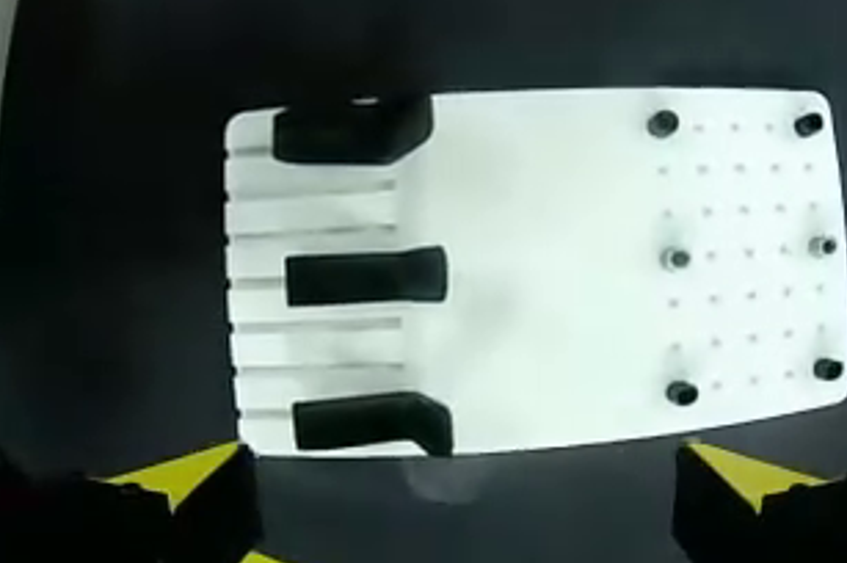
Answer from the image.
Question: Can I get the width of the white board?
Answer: Around 15.6 cm.

